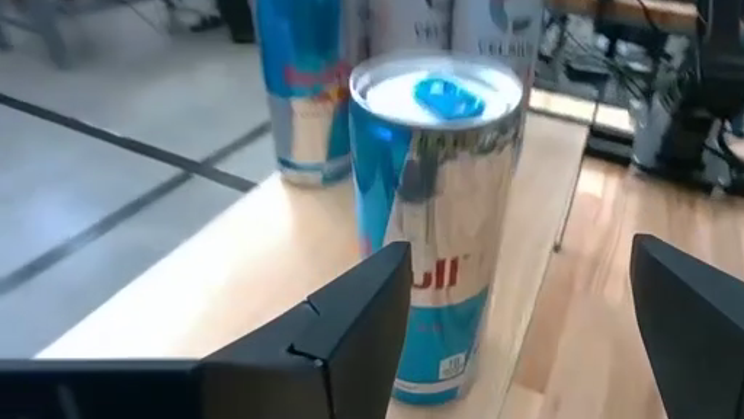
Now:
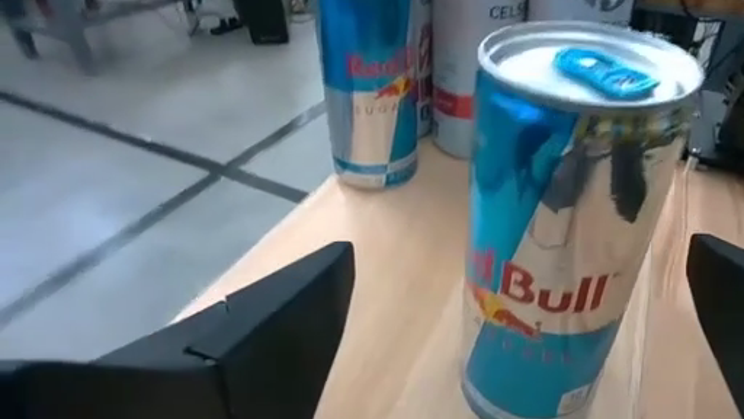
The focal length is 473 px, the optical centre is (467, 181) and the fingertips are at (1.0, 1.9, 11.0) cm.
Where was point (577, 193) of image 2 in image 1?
[429, 192]
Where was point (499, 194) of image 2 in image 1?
[370, 192]
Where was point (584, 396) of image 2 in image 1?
[463, 362]
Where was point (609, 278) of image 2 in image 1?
[460, 259]
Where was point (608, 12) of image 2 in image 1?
[517, 36]
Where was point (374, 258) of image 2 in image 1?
[304, 245]
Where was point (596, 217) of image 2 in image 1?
[446, 211]
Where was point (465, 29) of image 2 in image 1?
[393, 45]
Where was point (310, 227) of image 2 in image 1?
[247, 219]
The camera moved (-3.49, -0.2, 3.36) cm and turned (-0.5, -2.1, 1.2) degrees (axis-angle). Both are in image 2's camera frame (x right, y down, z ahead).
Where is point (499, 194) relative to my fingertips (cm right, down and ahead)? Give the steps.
Match in image 1: (370, 192)
Lens distortion: small
With the camera's turn undone = (370, 192) rotated by (0.5, 2.1, -1.2) degrees = (388, 190)
Shift in x = 388 - 499 = -111 px
Pixels from centre = 388 - 467 = -79 px
Depth = (focal length * move right - pixels from centre * move ahead) / shift = (473 * (-3.49) - (-79) * 3.36) / (-111) = (-1650.77 - (-265.44)) / (-111) = -1385.33 / (-111) = 12.5 cm
Right of the camera = (x - centre x) * depth / focal length = (499 - 467) * 12.5 / 473 = 0.8 cm
Down from the camera = (y - centre y) * depth / focal length = (194 - 181) * 12.5 / 473 = 0.3 cm
From the fingertips = (right, down, depth) - fingertips = (0.8, 0.3, 12.5) - (1.0, 1.9, 11.0) = (-0.2, -1.6, 1.5) cm
Between the fingers? no
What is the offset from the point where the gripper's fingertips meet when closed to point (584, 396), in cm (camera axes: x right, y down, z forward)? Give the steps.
Match in image 1: (463, 362)
Lens distortion: small
With the camera's turn undone = (463, 362) rotated by (0.5, 2.1, -1.2) degrees = (484, 357)
Shift in x = 484 - 584 = -100 px
Pixels from centre = 484 - 467 = 17 px
Depth = (focal length * move right - pixels from centre * move ahead) / shift = (473 * (-3.49) - 17 * 3.36) / (-100) = (-1650.77 - 57.12) / (-100) = -1707.89 / (-100) = 17.1 cm
Right of the camera = (x - centre x) * depth / focal length = (584 - 467) * 17.1 / 473 = 4.2 cm
Down from the camera = (y - centre y) * depth / focal length = (396 - 181) * 17.1 / 473 = 7.8 cm
From the fingertips = (right, down, depth) - fingertips = (4.2, 7.8, 17.1) - (1.0, 1.9, 11.0) = (3.2, 5.9, 6.1) cm
Between the fingers? no
